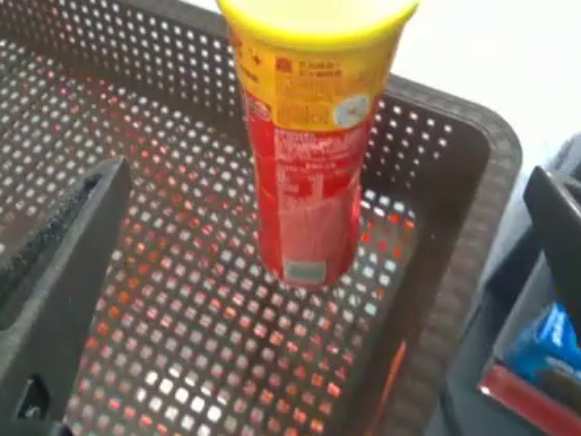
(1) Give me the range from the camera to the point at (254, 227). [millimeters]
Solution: 352
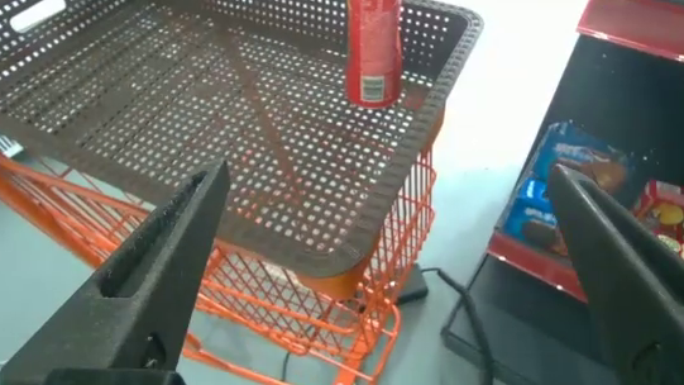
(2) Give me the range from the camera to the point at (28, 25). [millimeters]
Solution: 523
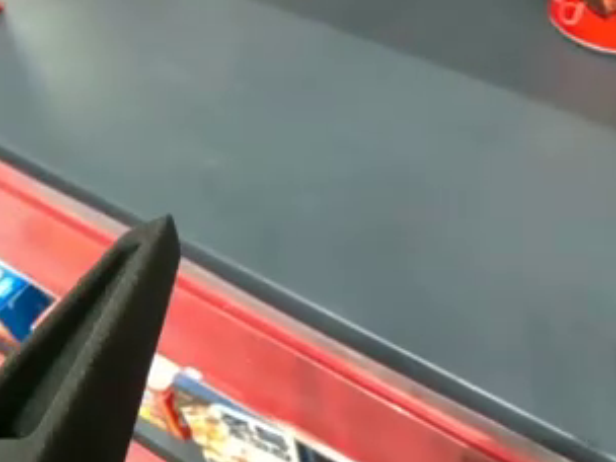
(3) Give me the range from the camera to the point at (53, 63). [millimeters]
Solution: 334
